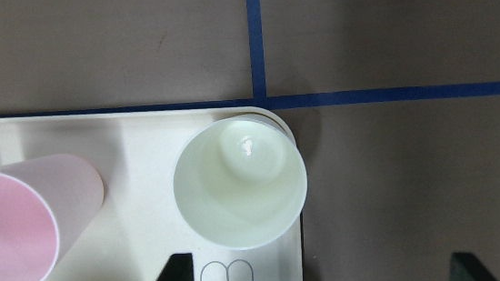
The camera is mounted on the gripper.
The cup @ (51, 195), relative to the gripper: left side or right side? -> left
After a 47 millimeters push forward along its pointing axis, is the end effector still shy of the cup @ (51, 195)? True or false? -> true
